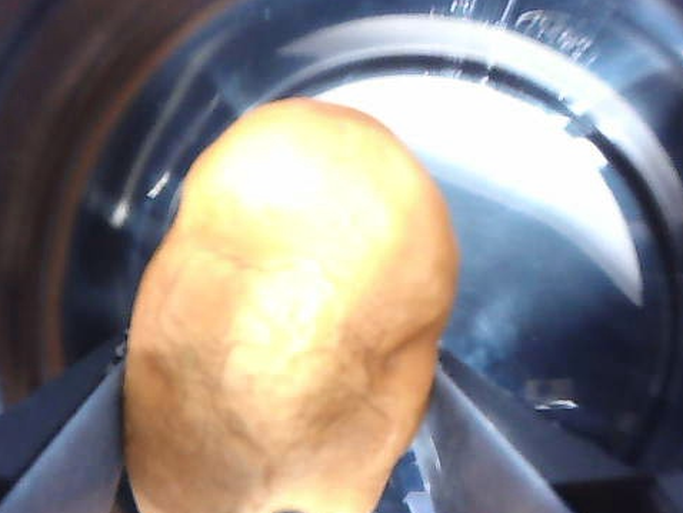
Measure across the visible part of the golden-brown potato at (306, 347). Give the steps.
Actual size ≈ 4.8 cm
Opposite edges: (135, 306), (433, 379)
Size in pixels = √((433 − 135)² + (379 − 306)²) = 307 px
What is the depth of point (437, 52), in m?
0.171
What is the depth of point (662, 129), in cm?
16.1
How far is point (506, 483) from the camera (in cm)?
8.0
